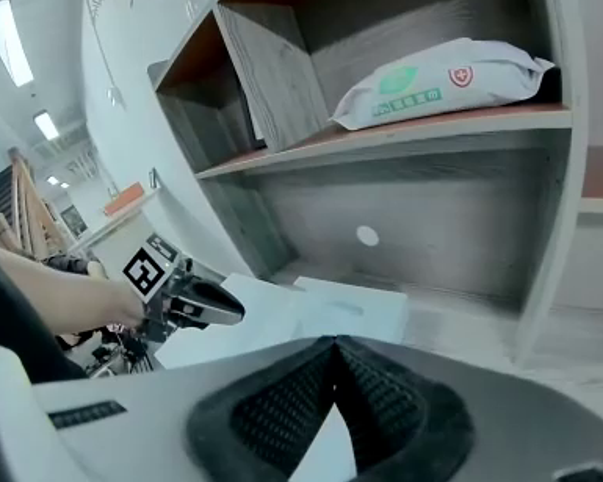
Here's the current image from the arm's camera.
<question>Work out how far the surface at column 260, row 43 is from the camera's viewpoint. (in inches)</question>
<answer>10 in</answer>
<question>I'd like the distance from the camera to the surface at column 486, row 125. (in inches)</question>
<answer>5 in</answer>
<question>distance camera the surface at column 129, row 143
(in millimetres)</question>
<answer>1364 mm</answer>
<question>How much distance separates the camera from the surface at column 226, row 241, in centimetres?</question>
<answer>108 cm</answer>
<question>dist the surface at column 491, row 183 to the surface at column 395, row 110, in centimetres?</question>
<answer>18 cm</answer>
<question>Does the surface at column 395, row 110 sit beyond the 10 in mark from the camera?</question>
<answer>no</answer>
